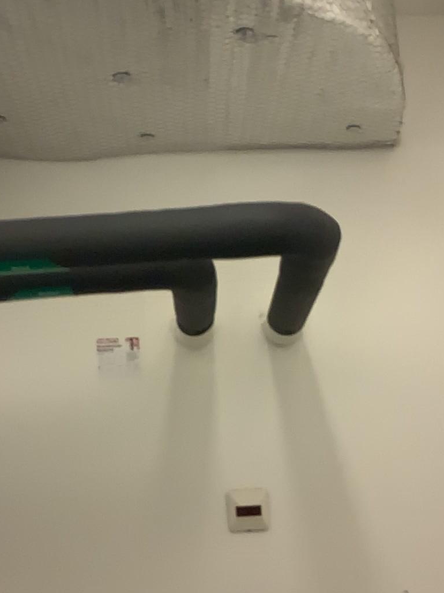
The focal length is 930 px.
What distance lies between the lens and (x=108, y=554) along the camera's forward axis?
1.96 metres

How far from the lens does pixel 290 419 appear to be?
2.05 meters

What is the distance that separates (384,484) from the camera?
203cm

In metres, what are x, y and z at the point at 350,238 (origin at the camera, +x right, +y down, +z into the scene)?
(0.30, -0.14, 2.16)

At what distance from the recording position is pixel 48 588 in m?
1.94

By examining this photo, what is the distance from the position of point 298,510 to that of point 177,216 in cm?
90

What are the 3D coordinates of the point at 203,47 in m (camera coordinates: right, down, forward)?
(-0.03, -0.45, 1.67)

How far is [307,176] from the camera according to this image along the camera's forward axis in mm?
2191

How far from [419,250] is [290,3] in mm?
791

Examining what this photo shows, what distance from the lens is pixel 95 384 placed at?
80.5 inches

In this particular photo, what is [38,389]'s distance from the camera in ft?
6.66

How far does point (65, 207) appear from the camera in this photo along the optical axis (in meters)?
2.16

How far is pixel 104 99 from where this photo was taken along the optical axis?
1855 millimetres

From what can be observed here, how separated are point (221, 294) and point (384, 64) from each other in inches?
23.5

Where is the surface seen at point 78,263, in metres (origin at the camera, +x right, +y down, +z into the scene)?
(-0.23, -0.05, 1.45)
